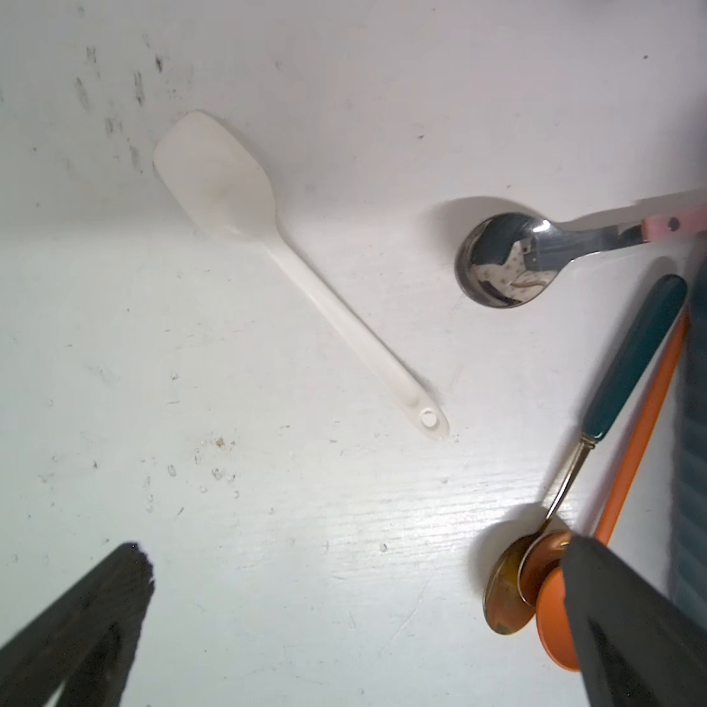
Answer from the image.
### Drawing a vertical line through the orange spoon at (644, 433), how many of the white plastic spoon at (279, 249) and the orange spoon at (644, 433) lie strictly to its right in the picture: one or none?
none

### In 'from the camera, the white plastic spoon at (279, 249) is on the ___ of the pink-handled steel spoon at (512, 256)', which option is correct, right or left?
left

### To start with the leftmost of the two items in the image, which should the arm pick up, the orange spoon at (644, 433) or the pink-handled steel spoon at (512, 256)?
the pink-handled steel spoon

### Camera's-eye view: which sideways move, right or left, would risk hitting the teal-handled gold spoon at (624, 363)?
right

